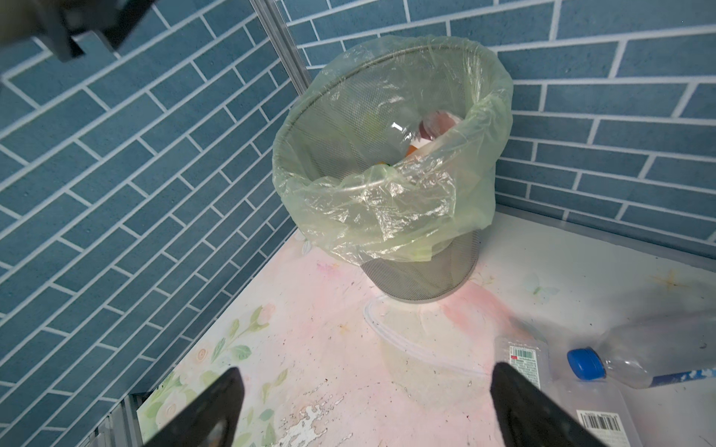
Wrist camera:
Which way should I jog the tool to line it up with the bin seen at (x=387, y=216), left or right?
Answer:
Right
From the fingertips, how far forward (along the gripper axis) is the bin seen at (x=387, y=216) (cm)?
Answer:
12.1 cm
